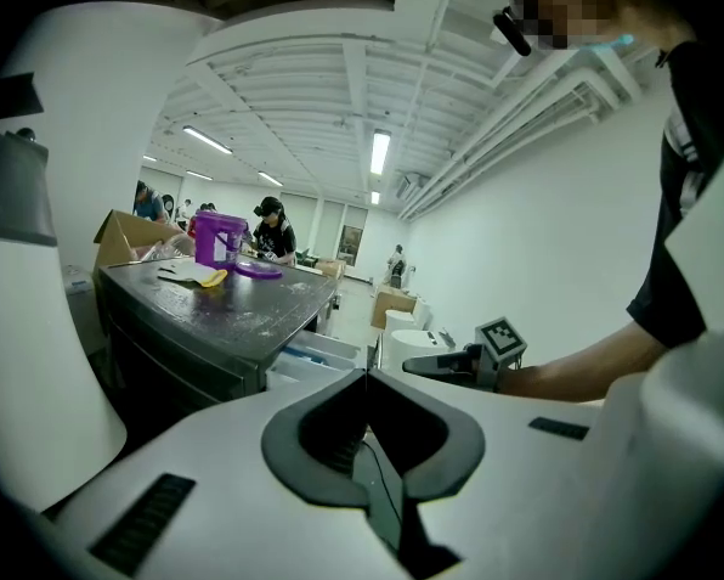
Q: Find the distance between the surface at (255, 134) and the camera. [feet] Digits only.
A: 7.7
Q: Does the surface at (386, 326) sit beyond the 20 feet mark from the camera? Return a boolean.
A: False
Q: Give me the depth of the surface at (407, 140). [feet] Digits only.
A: 6.7
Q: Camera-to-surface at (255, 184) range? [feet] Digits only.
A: 13.4
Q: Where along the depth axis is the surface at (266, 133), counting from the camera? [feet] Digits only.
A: 7.6
